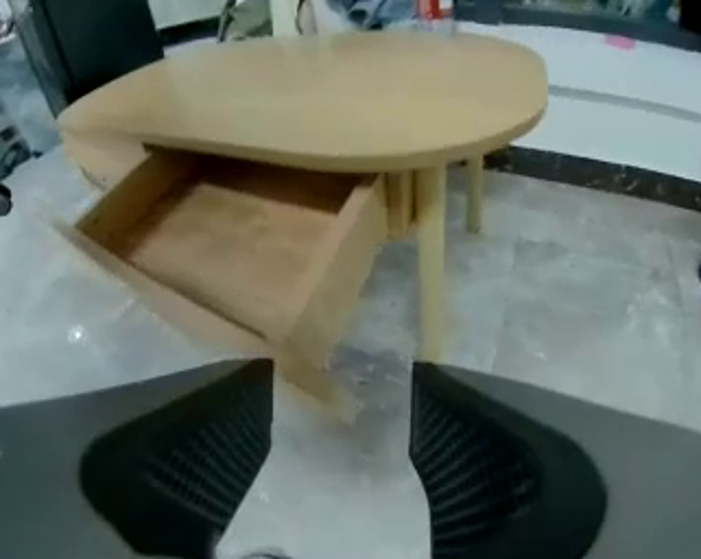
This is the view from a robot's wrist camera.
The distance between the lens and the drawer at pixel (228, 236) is 361 mm.
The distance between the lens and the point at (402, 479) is 477 mm.
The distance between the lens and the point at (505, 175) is 891 mm.
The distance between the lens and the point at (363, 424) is 540 mm.
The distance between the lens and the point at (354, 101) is 302 mm.
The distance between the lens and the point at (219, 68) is 510 mm.
